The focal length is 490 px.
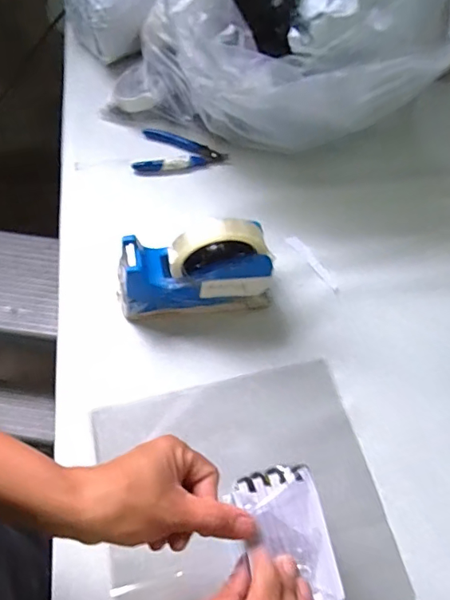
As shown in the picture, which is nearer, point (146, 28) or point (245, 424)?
point (245, 424)

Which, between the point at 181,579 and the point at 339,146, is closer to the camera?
the point at 181,579

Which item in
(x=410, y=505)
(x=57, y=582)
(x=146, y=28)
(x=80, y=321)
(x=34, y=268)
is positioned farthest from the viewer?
(x=34, y=268)

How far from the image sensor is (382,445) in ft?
1.635

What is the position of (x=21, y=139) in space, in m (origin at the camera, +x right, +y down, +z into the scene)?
(-0.535, -0.419, 1.243)

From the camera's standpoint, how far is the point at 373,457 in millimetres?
491

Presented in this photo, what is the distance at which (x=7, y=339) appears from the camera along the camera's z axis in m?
0.997

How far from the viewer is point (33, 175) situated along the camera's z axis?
1340 mm

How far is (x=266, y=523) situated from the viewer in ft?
1.069

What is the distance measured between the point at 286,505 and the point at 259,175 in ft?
1.380

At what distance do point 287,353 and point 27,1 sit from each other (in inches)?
35.45

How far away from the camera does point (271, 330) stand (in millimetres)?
540

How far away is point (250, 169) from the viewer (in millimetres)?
632

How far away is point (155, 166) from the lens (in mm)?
636

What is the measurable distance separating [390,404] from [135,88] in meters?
0.506

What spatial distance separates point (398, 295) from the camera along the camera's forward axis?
0.574 m

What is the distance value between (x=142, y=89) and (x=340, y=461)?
51.2 cm

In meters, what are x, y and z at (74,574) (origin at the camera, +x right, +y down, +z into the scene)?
(-0.130, 0.236, 0.408)

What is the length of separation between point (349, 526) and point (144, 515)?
0.786 ft

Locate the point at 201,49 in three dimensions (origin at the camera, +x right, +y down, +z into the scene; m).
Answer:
(-0.026, -0.263, 0.518)

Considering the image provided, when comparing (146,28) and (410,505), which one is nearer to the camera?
(410,505)

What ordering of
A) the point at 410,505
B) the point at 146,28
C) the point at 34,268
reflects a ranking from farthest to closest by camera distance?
the point at 34,268 → the point at 146,28 → the point at 410,505

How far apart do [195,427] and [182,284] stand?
0.144 m
